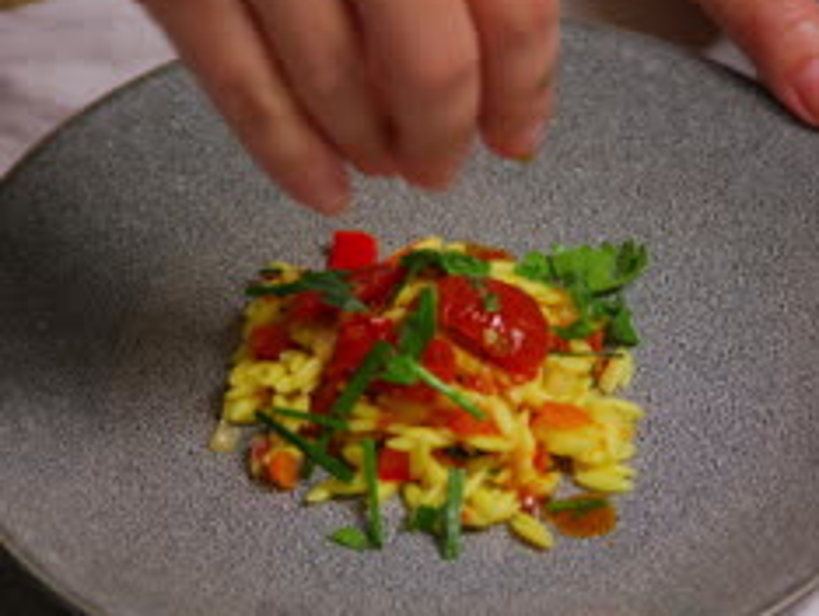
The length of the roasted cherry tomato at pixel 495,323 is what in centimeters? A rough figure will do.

~3 centimeters

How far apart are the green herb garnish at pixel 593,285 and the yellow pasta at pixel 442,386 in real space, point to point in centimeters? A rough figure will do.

~7 centimeters

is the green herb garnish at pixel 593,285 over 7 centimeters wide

no

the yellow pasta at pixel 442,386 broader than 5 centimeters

yes

